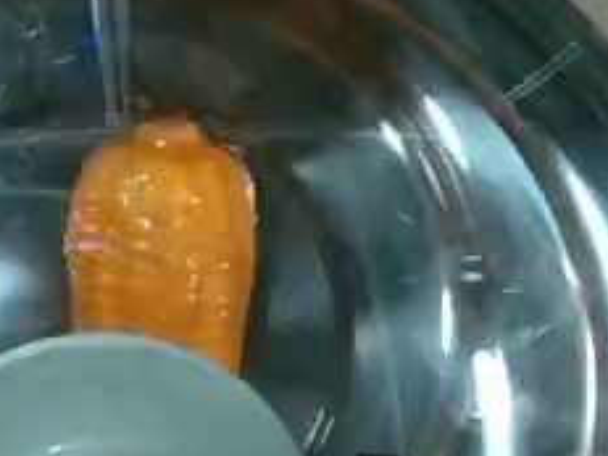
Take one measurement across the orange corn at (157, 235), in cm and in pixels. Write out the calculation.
Real span ≈ 4.6 cm
Opposite edges: (68, 223), (255, 250)
Span in the image = √((255 - 68)² + (250 - 223)²) = 189 px
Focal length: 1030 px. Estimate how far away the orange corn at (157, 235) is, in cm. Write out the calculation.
Distance = focal length × real span / span in the image = 1030 × 4.6 / 189 = 25.1 cm
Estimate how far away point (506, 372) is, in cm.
22.0
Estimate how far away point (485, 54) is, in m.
0.202
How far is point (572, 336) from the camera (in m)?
0.210
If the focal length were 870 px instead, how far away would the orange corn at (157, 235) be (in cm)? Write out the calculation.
Distance = focal length × real span / span in the image = 870 × 4.6 / 189 = 21.2 cm
